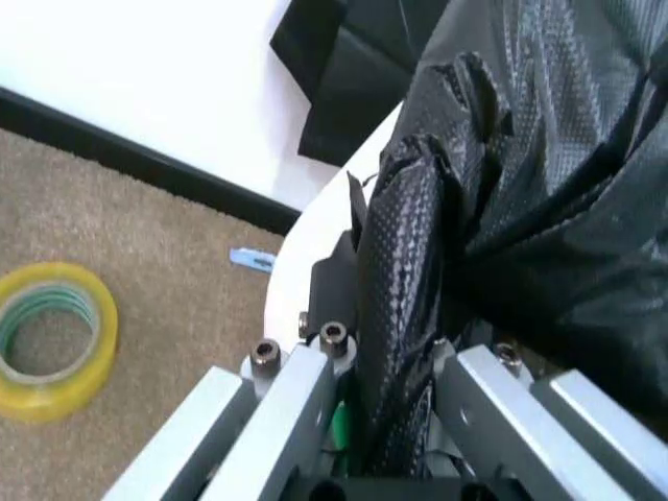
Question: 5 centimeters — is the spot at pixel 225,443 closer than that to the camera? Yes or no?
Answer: no

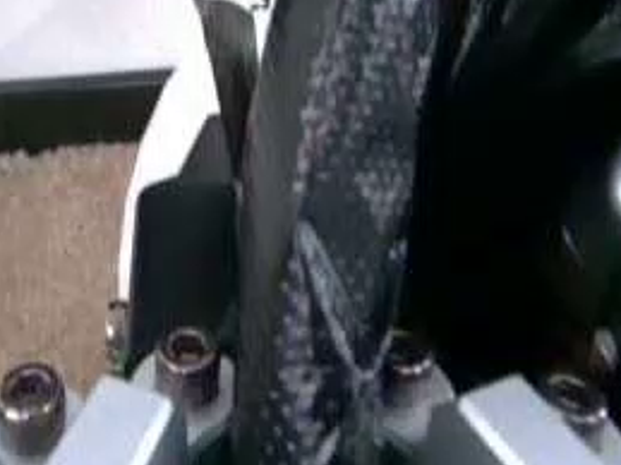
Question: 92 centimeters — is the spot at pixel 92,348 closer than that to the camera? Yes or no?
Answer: yes

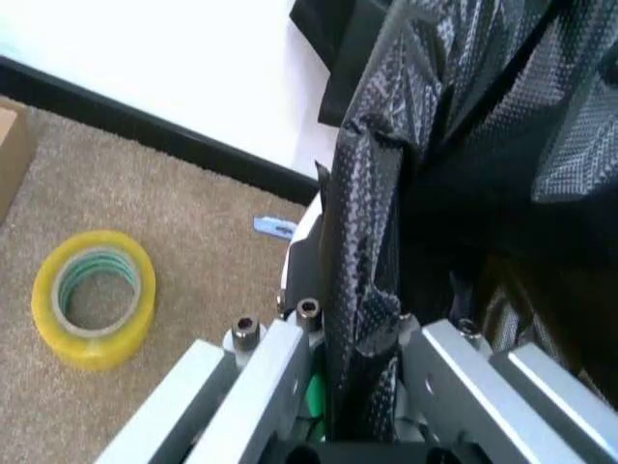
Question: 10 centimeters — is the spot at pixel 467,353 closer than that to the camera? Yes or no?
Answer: yes

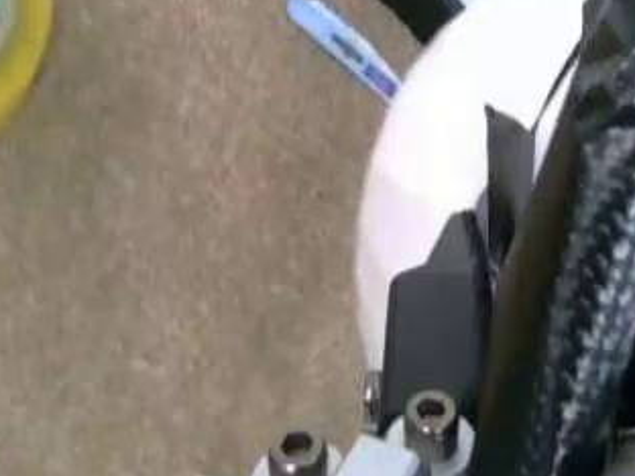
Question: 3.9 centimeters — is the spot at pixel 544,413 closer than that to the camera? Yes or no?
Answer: no

